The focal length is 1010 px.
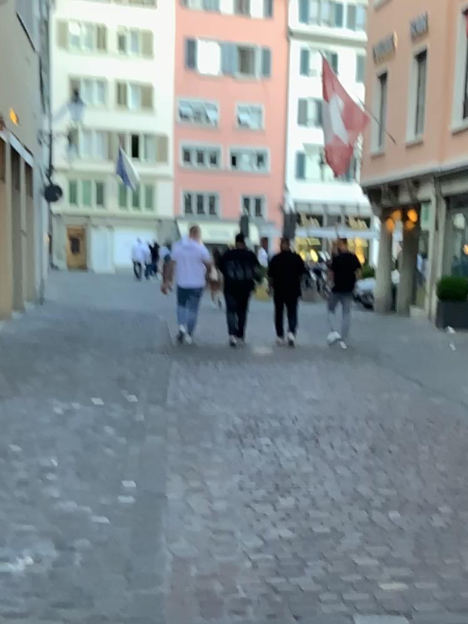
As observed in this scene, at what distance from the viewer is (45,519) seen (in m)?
4.42

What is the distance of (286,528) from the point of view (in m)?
4.35

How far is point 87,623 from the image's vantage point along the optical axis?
347cm

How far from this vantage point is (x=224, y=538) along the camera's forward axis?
427 centimetres
